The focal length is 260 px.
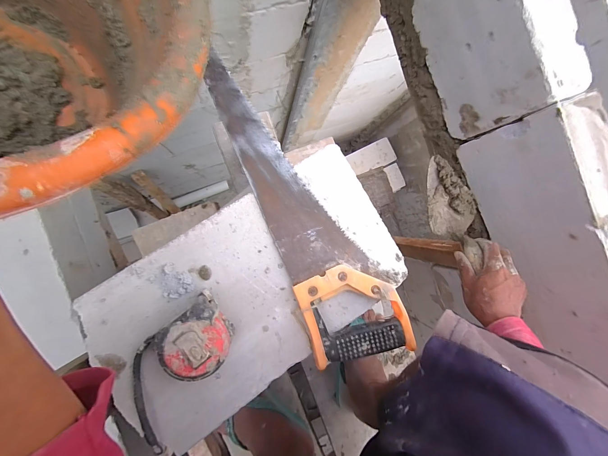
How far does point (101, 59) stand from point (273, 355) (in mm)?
343

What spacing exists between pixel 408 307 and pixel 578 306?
58.7cm

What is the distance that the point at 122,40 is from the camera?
0.20 m

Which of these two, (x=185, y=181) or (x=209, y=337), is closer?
(x=209, y=337)

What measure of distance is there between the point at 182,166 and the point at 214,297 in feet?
5.10

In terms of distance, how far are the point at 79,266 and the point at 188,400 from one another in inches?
11.64

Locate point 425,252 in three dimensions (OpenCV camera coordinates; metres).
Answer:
(0.348, 0.071, 0.740)

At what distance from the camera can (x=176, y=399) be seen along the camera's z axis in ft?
0.90

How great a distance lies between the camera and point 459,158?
1.677 feet

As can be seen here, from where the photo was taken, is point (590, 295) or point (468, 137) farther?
point (468, 137)

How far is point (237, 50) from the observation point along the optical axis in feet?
2.51

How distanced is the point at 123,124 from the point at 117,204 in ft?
7.20

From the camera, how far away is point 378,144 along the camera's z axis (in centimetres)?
203.2

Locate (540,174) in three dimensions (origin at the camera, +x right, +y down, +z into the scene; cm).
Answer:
(35.4, -8.0, 38.7)

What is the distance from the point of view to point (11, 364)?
105 millimetres

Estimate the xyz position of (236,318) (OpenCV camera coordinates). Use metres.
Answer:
(-0.074, 0.101, 0.287)

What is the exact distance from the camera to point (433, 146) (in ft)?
1.82

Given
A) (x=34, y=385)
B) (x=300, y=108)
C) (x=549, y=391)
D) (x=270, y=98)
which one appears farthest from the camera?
(x=300, y=108)

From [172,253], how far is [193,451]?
1.979 feet

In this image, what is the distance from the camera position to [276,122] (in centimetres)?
146.2

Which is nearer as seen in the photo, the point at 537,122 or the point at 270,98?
the point at 537,122

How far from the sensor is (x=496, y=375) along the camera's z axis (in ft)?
0.51

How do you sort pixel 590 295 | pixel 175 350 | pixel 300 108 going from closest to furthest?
pixel 175 350, pixel 590 295, pixel 300 108
